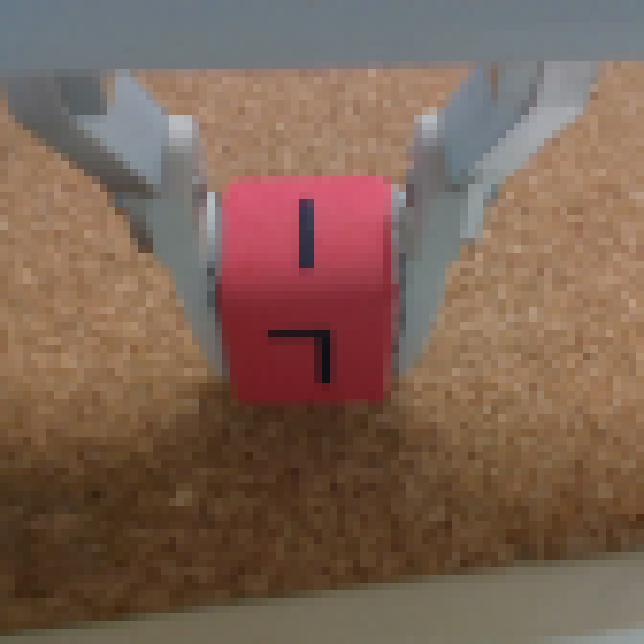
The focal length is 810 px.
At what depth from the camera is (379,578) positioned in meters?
0.162

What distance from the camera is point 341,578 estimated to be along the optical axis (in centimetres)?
16.2

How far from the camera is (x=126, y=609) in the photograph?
15.6 cm
